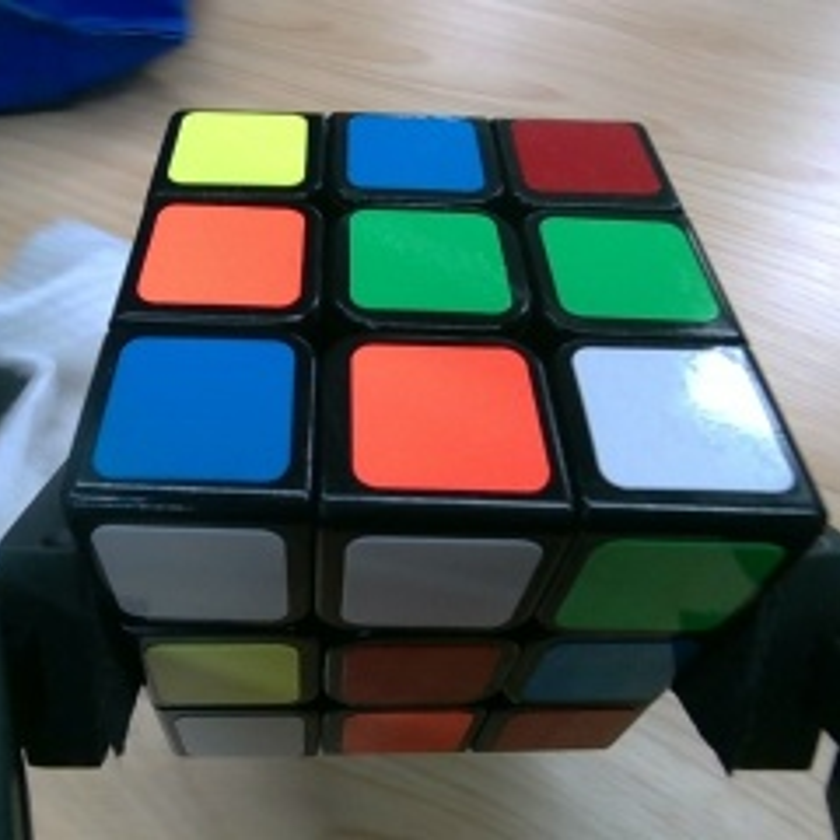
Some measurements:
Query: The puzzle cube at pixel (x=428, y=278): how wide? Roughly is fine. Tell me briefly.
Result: Approximately 6 cm.
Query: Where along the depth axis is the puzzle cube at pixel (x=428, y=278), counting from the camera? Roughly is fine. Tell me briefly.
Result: Depth: 7 cm.
